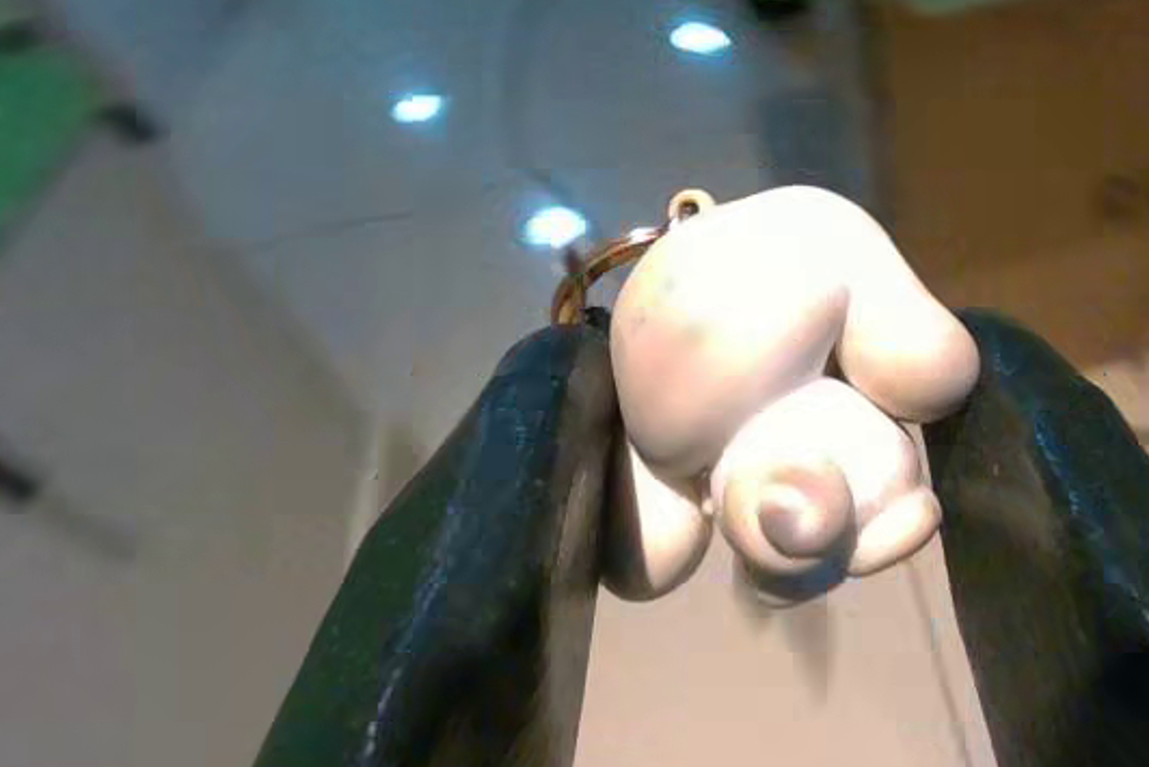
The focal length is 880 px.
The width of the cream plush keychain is 0.03 meters.
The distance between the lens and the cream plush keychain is 0.08 meters.
